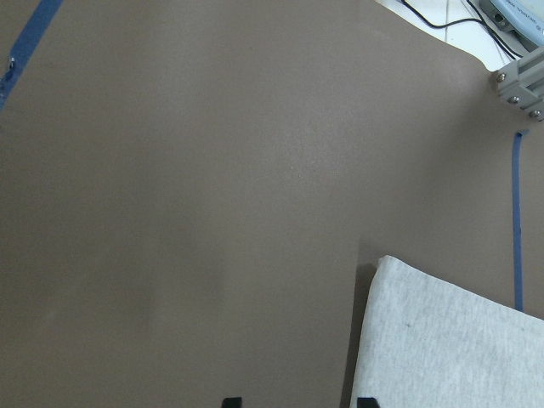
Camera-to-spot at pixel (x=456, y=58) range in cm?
38.5
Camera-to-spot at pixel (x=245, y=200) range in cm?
25.1
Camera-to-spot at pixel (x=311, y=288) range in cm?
25.4
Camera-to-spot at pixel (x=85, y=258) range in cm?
20.4
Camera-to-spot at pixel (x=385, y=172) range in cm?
30.7
